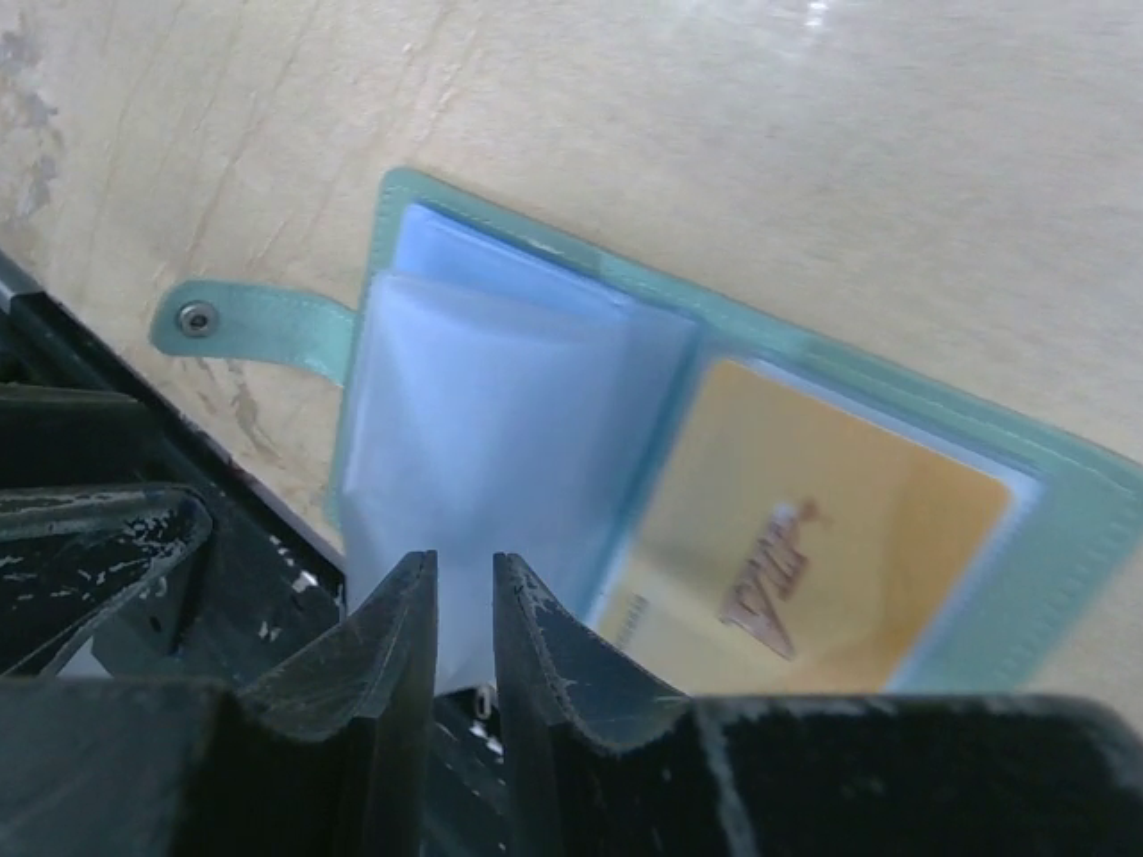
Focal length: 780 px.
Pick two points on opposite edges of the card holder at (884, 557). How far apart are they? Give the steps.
Actual span ≈ 20.0 cm
Edge pixels: (156, 321), (1029, 672)
Apparent span = √((1029 − 156)² + (672 − 321)²) = 941 px
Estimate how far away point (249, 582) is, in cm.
26.0
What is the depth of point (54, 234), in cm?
27.5
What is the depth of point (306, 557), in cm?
24.3
